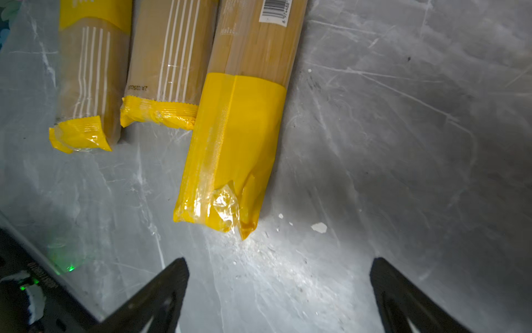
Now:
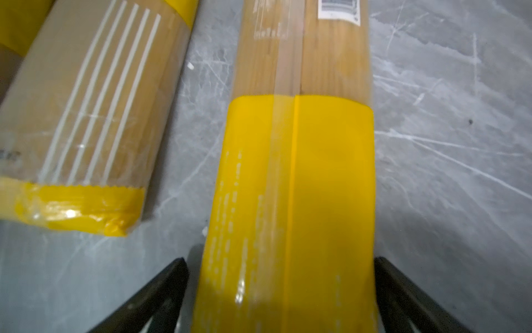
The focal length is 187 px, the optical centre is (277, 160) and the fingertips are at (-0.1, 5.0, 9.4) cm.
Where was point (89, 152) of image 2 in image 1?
[175, 85]
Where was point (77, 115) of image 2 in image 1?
[167, 66]
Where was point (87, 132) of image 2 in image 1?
[173, 75]
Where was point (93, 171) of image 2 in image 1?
[178, 95]
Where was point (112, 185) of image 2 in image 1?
[187, 102]
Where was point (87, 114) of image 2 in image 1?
[171, 65]
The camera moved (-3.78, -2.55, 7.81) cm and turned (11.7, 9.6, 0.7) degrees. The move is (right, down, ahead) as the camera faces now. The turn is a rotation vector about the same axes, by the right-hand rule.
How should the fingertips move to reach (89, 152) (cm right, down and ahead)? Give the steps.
In image 1: (175, 85)
Lens distortion: small
Without the rotation = (175, 85) rotated by (-11.7, -9.6, -0.7) degrees = (137, 122)
Shift in x = 137 − 89 = 48 px
Pixels from centre = 137 − 277 = -140 px
Depth = (focal length × move right − pixels from centre × move ahead) ÷ shift = (187 × (-3.78) − (-140) × 7.81) ÷ 48 = (-706.86 − (-1093.4)) ÷ 48 = 386.54 ÷ 48 = 8.1 cm
Right of the camera = (x − centre x) × depth ÷ focal length = (89 − 277) × 8.1 ÷ 187 = -8.1 cm
Down from the camera = (y − centre y) × depth ÷ focal length = (152 − 160) × 8.1 ÷ 187 = -0.3 cm
Offset = (right, down, depth) − fingertips = (-8.1, -0.3, 8.1) − (-0.1, 5.0, 9.4) = (-8.0, -5.3, -1.3) cm
Would the fingertips close on that exact spot? no
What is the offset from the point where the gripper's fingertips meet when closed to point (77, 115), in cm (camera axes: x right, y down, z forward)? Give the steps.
In image 1: (167, 66)
Lens distortion: small
Without the rotation = (167, 66) rotated by (-11.7, -9.6, -0.7) degrees = (130, 104)
Shift in x = 130 − 77 = 53 px
Pixels from centre = 130 − 277 = -147 px
Depth = (focal length × move right − pixels from centre × move ahead) ÷ shift = (187 × (-3.78) − (-147) × 7.81) ÷ 53 = (-706.86 − (-1148.07)) ÷ 53 = 441.21 ÷ 53 = 8.3 cm
Right of the camera = (x − centre x) × depth ÷ focal length = (77 − 277) × 8.3 ÷ 187 = -8.9 cm
Down from the camera = (y − centre y) × depth ÷ focal length = (115 − 160) × 8.3 ÷ 187 = -2.0 cm
Offset = (right, down, depth) − fingertips = (-8.9, -2.0, 8.3) − (-0.1, 5.0, 9.4) = (-8.8, -7.0, -1.1) cm
Would the fingertips close on that exact spot? no
